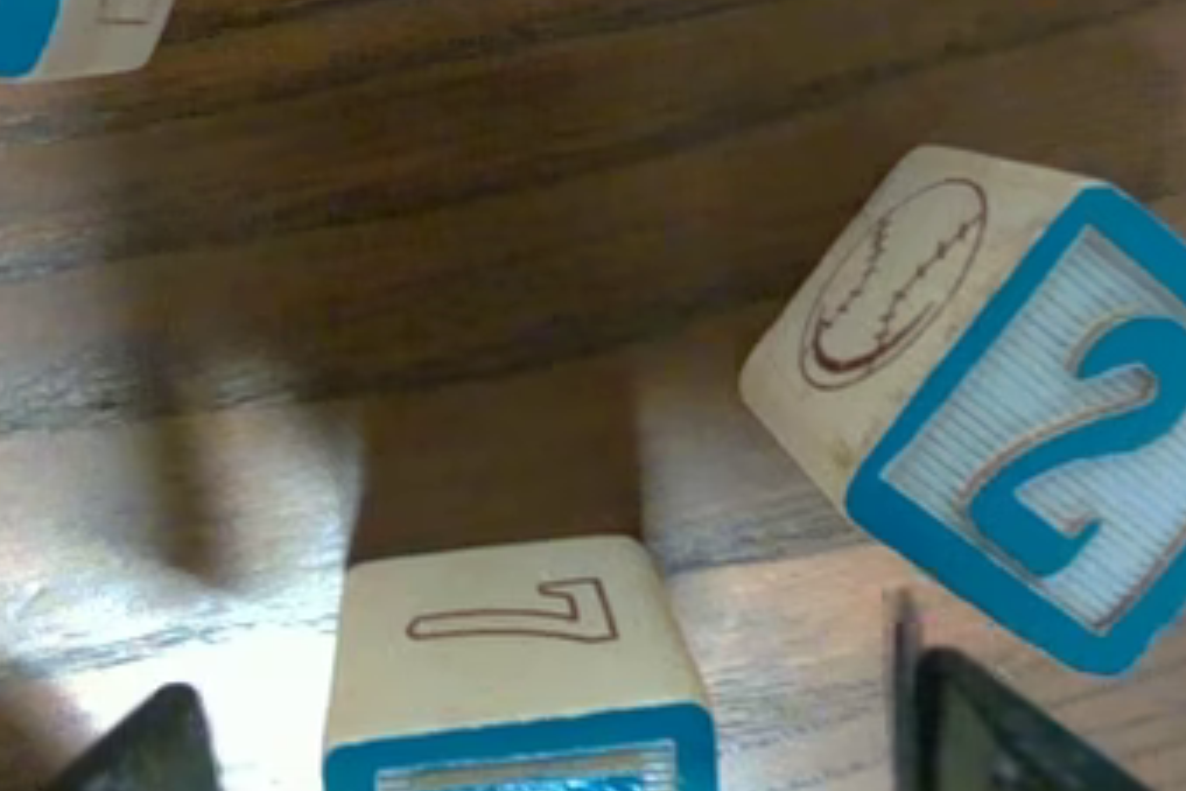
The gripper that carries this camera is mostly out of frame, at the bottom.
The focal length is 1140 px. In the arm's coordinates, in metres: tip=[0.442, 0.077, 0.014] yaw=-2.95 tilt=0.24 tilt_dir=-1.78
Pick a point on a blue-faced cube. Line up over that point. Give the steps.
Blue-faced cube: pixel (519, 736)
Where the gripper would land: (532, 768)
Offset right in the image ≈ -0.002 m
Offset up in the image ≈ 0.007 m
Image right, in the arm's axes = (cos(yaw), sin(yaw)) = (cos(-2.95), sin(-2.95)) = (-0.982, -0.190)
Image up, in the arm's axes = (-sin(yaw), cos(yaw)) = (0.190, -0.982)
Move = offset right × image right + offset up × image up = -0.002 × (-0.982, -0.190) + 0.007 × (0.190, -0.982) = (0.003, -0.006) m
Target = tip + move = (0.442, 0.077) + (0.003, -0.006) = (0.445, 0.071) m
Distance to move = √(0.003² + (-0.006)²) = 0.007 m
Lined up already (within 0.02 m)? 0.007 < 0.02, so yes
